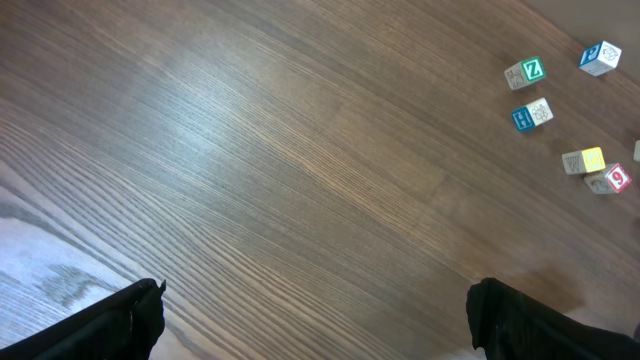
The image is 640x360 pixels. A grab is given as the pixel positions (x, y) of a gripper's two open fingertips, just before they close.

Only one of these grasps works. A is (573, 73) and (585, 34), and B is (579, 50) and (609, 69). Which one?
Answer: B

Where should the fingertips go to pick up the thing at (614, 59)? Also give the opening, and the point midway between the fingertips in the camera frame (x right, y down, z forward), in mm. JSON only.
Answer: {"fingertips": [[580, 37], [610, 84]], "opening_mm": 82, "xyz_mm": [402, -176, 470]}

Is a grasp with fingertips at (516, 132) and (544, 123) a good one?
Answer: Yes

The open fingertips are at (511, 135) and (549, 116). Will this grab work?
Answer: Yes

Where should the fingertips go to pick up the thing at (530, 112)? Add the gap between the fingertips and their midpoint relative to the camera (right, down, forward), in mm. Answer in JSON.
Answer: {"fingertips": [[516, 97], [537, 136]], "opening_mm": 60, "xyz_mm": [284, -89, 444]}

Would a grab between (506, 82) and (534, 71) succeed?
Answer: Yes

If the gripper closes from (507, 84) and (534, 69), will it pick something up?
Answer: Yes

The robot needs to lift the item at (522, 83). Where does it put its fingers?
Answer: [[504, 62], [539, 81]]

